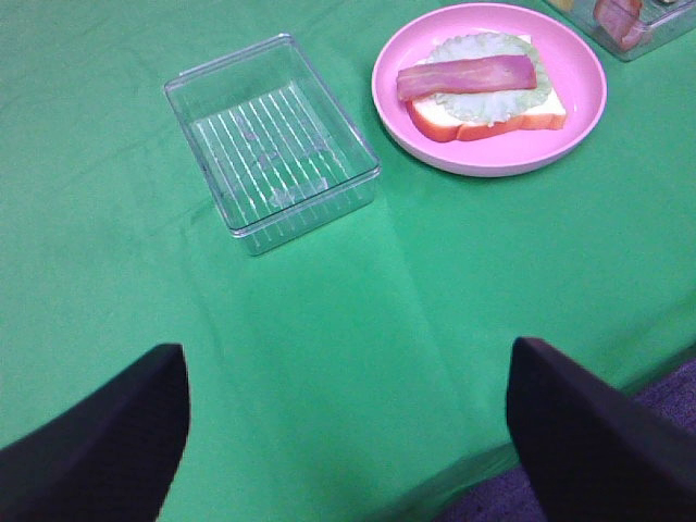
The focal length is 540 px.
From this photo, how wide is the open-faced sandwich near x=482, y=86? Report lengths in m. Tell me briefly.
The width across the open-faced sandwich near x=482, y=86 works out to 0.138 meters.
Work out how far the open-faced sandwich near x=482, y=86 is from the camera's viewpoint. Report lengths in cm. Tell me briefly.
The estimated depth of the open-faced sandwich near x=482, y=86 from the camera is 49.4 centimeters.
